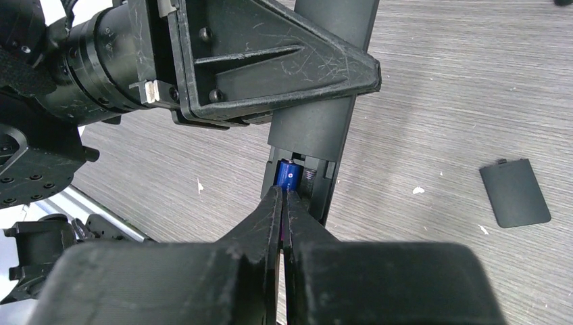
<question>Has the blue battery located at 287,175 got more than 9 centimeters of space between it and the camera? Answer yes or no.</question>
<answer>Yes</answer>
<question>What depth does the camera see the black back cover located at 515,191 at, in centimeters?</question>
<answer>About 25.5 centimeters.</answer>
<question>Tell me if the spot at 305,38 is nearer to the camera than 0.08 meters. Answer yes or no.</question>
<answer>No</answer>
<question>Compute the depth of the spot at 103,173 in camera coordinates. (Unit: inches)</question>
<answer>Maybe 20.0 inches.</answer>
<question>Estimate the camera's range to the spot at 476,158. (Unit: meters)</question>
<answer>It's about 0.278 meters away.</answer>
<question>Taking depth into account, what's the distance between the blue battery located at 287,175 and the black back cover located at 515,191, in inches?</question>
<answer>9.1 inches</answer>
